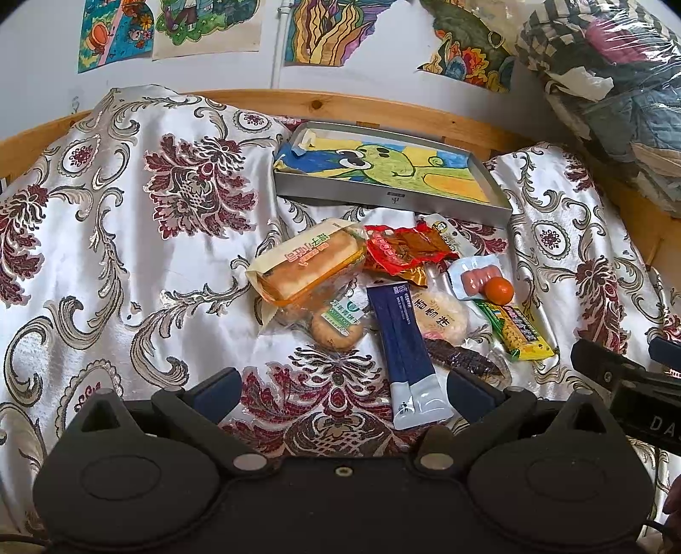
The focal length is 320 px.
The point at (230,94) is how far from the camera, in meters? Close to 0.508 m.
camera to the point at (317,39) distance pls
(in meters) Maybe 0.506 m.
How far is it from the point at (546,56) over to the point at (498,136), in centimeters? Roughly 24.4 cm.
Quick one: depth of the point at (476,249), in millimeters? Approximately 396 mm.
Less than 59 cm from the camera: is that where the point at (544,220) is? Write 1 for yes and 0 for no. 1
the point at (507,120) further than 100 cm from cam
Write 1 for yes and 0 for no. 0
